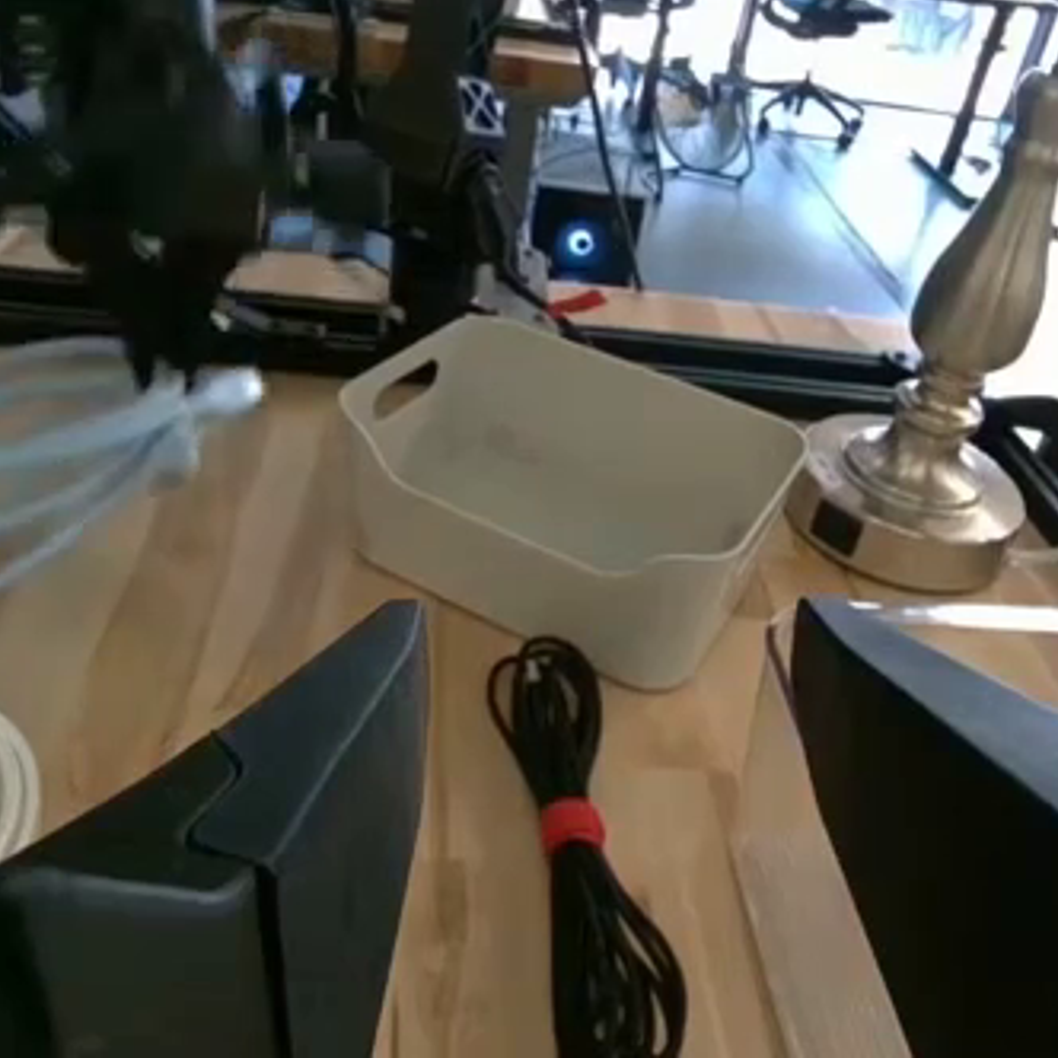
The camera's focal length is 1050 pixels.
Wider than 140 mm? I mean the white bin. Yes
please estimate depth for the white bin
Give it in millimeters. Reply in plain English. The white bin is at a depth of 562 mm.
